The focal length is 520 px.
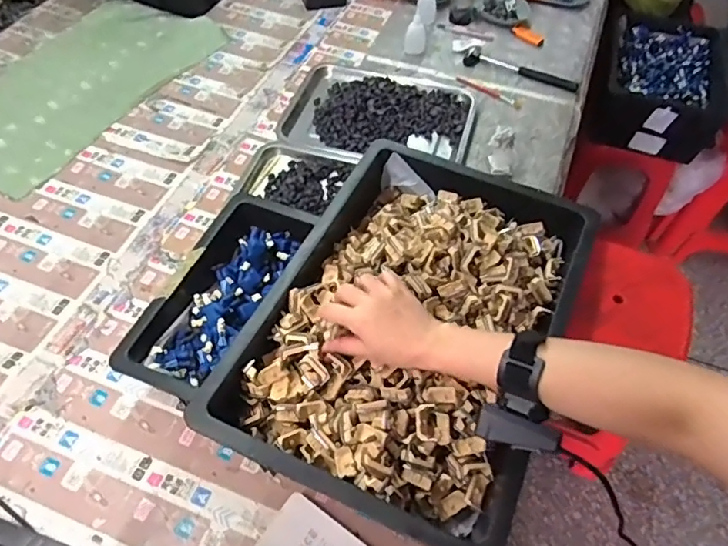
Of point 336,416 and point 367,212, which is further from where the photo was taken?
point 367,212

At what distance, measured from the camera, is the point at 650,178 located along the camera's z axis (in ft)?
5.389

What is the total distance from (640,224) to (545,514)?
41.88 inches

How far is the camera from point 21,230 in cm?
88.4

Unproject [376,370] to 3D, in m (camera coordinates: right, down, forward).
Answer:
(0.014, 0.103, 0.539)

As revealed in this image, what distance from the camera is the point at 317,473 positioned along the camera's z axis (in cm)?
47.1

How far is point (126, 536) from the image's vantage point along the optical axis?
613 millimetres

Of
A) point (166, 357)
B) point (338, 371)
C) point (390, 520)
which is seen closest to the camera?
point (390, 520)

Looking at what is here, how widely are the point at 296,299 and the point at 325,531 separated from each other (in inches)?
10.67

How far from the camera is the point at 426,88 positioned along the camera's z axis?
1127mm

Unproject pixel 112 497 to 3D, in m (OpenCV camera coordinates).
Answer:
(-0.306, 0.276, 0.636)

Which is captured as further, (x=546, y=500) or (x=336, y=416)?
(x=546, y=500)

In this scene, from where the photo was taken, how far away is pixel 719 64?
1.548 metres

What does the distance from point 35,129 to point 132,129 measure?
0.187 meters

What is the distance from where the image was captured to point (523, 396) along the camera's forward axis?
42.5 cm

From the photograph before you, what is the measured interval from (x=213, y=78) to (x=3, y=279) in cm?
58.8

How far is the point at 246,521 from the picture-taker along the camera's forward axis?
2.022 feet

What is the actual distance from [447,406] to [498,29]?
110.7cm

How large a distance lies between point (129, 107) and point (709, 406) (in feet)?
3.706

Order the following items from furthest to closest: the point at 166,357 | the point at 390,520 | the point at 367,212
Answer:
1. the point at 367,212
2. the point at 166,357
3. the point at 390,520

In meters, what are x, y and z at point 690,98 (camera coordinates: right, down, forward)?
(0.933, -0.495, 1.481)

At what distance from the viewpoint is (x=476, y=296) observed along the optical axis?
22.41 inches
